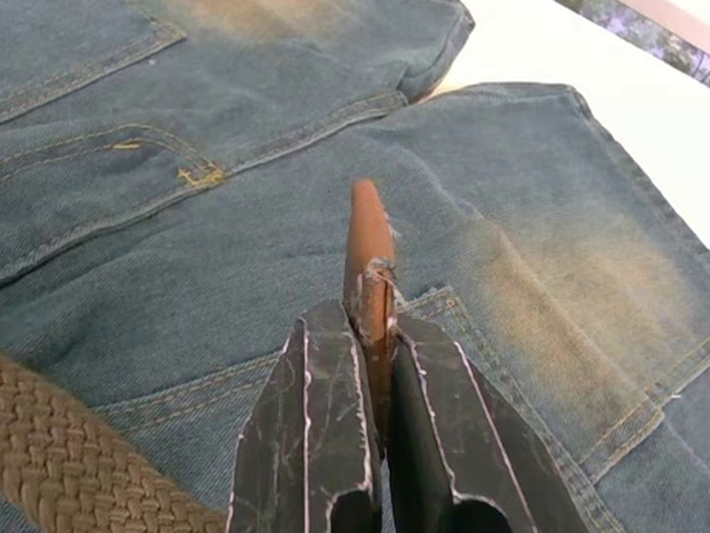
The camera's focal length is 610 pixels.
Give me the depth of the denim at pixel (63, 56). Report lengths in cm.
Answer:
approx. 25 centimetres
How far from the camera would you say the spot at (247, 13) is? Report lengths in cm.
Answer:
approx. 33 centimetres
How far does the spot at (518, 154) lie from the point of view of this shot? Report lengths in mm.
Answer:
approx. 354 millimetres
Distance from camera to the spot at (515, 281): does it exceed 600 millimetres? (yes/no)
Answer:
no
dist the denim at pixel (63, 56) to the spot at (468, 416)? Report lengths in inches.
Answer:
approx. 10 inches
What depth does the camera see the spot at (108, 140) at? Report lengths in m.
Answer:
approx. 0.23 metres
